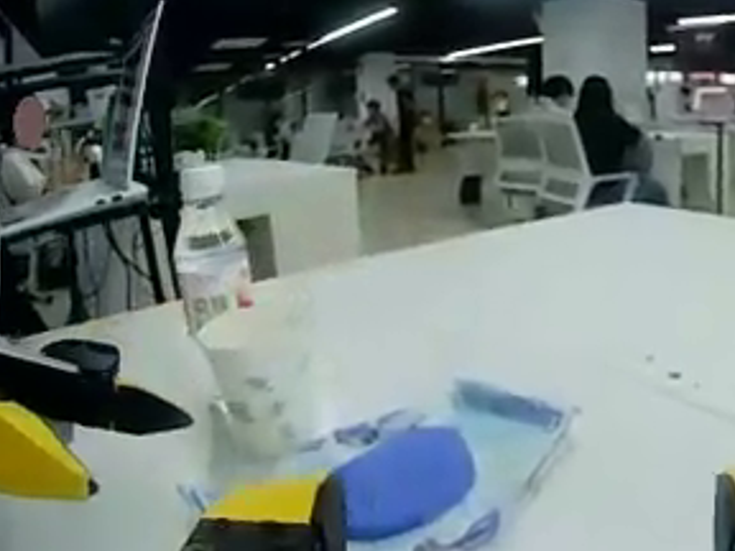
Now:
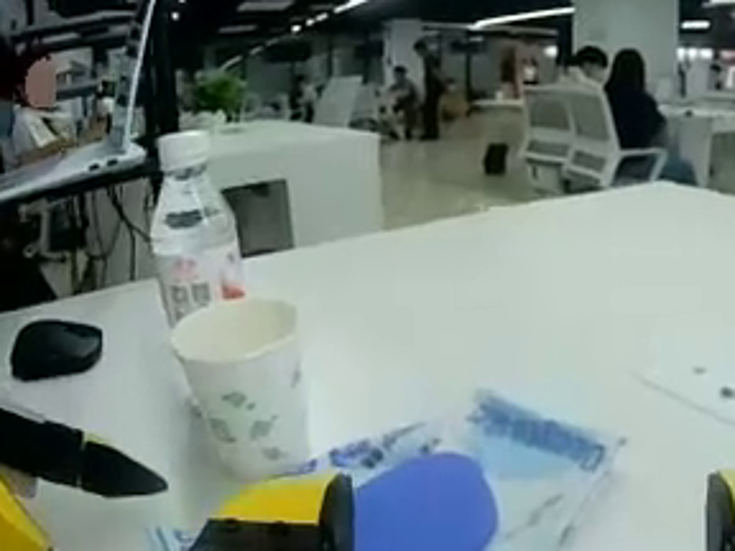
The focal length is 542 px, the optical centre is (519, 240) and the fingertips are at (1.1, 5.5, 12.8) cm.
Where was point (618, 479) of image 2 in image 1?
[578, 443]
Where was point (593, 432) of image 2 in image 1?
[553, 403]
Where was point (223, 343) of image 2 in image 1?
[246, 335]
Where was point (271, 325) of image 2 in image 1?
[283, 326]
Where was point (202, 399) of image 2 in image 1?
[225, 387]
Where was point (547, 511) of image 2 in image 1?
[517, 465]
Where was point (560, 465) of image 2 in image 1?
[527, 430]
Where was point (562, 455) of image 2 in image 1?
[529, 422]
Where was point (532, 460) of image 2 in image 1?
[503, 427]
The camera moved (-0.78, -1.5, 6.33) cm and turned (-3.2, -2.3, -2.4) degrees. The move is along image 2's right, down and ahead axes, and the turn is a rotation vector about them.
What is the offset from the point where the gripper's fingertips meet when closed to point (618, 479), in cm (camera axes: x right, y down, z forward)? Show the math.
Match in image 1: (578, 443)
Lens distortion: too large to triangulate
Estimated depth ≈ 26.3 cm
Right of the camera ≈ 5.2 cm
Down from the camera ≈ 12.6 cm
From the fingertips = (right, down, depth) − fingertips = (5.2, 12.6, 26.3) − (1.1, 5.5, 12.8) = (4.1, 7.1, 13.5) cm
Between the fingers? no
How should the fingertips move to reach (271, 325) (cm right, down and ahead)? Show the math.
Match in image 1: (283, 326)
Lens distortion: significant, but it mostly cancels in the depth
Without the rotation = (283, 326) rotated by (3.2, 2.3, 2.4) degrees = (307, 285)
Shift in y = 285 − 325 = -40 px
Pixels from centre = 285 − 240 = 45 px
Depth = (focal length × move down − pixels from centre × move ahead) / shift = (542 × (-1.5) − 45 × 6.33) / (-40) = (-813 − 284.85) / (-40) = -1097.85 / (-40) = 27.4 cm
Right of the camera ≈ -13.7 cm
Down from the camera ≈ 4.7 cm
From the fingertips = (right, down, depth) − fingertips = (-13.7, 4.7, 27.4) − (1.1, 5.5, 12.8) = (-14.8, -0.8, 14.6) cm
Between the fingers? no
